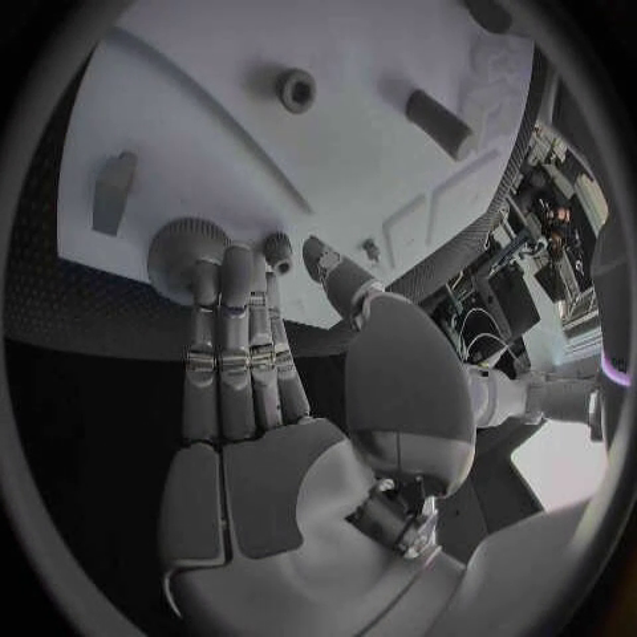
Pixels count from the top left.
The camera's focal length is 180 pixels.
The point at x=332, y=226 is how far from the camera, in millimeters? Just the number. 140
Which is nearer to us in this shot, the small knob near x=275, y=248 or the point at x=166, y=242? point at x=166, y=242
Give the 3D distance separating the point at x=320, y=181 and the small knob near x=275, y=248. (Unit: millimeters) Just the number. 48
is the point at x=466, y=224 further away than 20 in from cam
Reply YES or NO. NO
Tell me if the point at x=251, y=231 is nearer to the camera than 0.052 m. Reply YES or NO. NO
